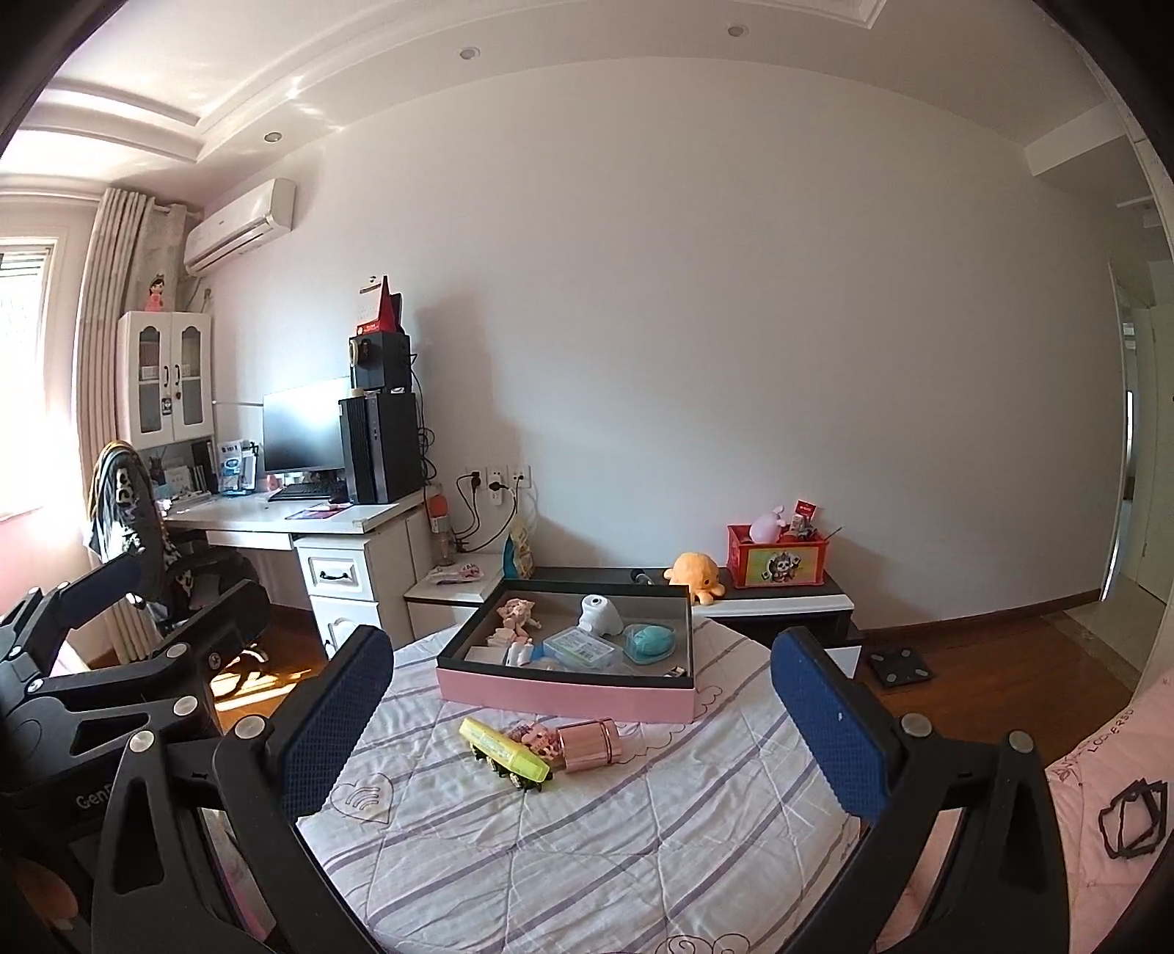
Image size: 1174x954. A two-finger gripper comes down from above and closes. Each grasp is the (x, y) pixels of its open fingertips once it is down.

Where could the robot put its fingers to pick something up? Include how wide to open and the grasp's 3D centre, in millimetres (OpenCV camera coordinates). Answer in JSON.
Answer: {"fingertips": [[474, 773], [521, 740]], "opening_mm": 62, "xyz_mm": [-75, 240, 375]}

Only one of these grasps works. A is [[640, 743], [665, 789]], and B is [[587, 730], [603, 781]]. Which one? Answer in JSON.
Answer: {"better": "B", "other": "misses"}

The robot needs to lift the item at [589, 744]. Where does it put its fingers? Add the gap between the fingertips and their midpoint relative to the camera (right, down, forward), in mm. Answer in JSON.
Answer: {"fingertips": [[546, 745], [635, 763]], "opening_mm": 88, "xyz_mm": [11, 234, 374]}

